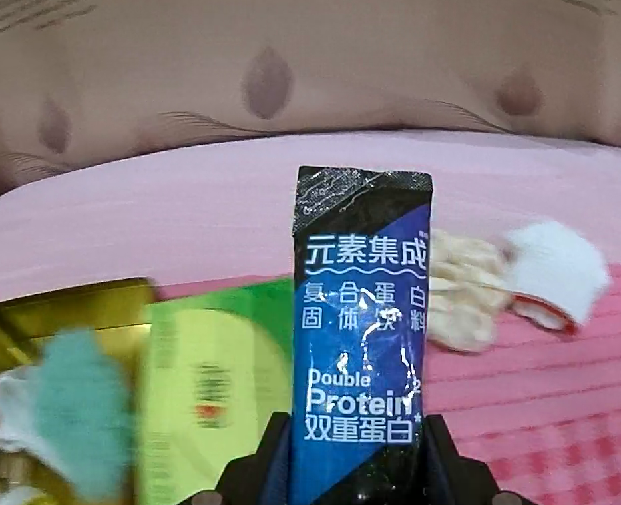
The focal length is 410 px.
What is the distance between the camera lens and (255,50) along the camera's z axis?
396 mm

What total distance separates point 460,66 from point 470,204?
0.540 ft

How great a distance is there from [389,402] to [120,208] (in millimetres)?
380

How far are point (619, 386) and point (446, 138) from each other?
0.318 metres

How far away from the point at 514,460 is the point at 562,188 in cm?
29.8

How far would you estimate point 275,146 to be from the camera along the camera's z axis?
0.444 m

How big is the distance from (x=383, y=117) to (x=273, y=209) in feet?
0.576

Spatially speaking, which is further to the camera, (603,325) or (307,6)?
(307,6)

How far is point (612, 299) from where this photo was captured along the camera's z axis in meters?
0.259

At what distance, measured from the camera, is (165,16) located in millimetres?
362

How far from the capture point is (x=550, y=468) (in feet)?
0.585

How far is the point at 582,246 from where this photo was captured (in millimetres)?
255

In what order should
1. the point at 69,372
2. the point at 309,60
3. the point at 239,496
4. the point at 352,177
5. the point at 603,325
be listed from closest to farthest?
the point at 239,496, the point at 352,177, the point at 69,372, the point at 603,325, the point at 309,60

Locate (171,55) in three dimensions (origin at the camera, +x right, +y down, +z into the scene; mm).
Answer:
(-155, -219, 395)

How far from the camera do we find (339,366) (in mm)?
108

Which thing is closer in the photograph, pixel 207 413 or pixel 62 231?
pixel 207 413

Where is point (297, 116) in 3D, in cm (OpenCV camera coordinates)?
(-1.7, -15.3, 44.2)

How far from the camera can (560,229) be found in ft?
0.880

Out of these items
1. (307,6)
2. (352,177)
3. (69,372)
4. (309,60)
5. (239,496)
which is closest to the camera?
(239,496)

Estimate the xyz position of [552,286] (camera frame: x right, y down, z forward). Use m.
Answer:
(0.167, 0.019, 0.247)

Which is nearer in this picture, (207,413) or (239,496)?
(239,496)

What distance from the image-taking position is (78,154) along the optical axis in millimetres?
476

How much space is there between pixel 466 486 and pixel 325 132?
0.427 metres
